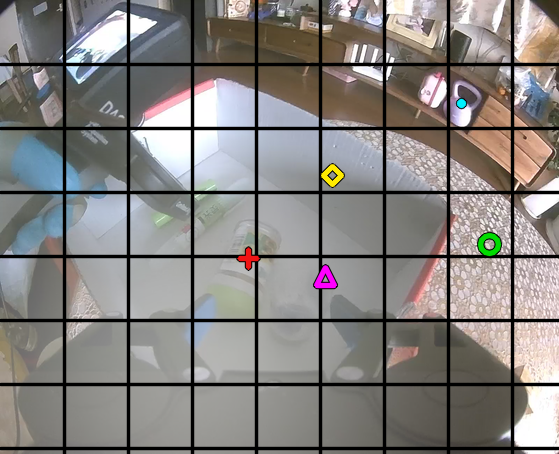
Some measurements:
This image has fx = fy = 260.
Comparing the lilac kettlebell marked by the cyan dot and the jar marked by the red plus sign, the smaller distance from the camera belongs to the jar.
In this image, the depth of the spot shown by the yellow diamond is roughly 23.3 cm.
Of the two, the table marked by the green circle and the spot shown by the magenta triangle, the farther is the table marked by the green circle.
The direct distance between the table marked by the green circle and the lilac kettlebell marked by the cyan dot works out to 121.3 cm.
